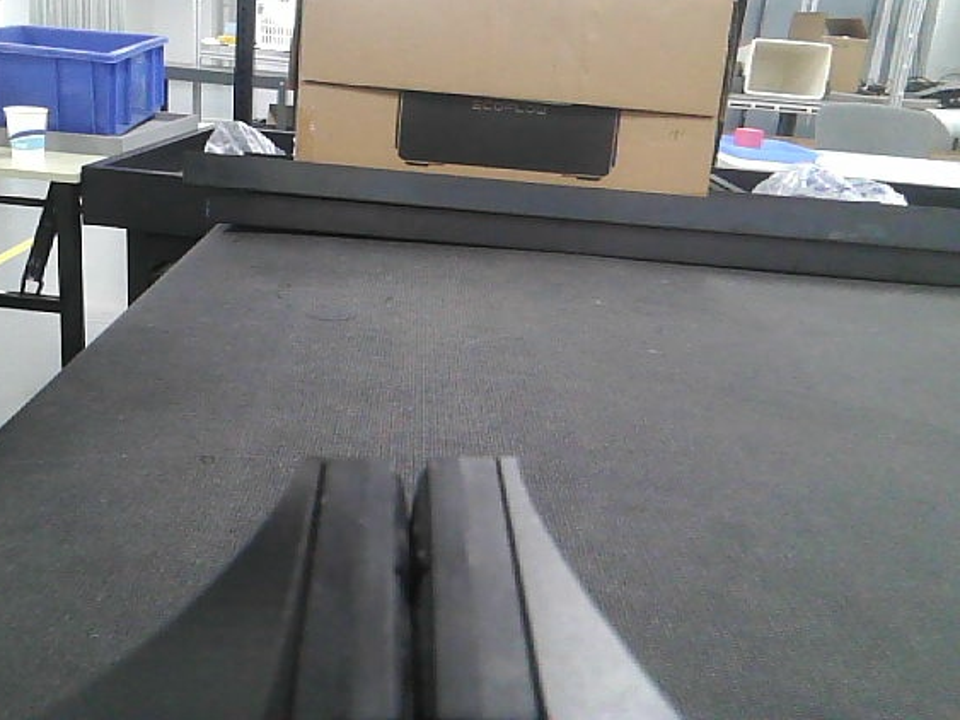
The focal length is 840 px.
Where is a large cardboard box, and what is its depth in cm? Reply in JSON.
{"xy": [451, 72], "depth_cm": 88.5}
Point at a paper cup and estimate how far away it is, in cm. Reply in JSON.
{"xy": [26, 121], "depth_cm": 125.5}
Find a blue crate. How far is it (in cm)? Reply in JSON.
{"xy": [98, 81], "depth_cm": 125.1}
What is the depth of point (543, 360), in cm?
62.2
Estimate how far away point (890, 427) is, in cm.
55.3
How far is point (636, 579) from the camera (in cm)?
37.8
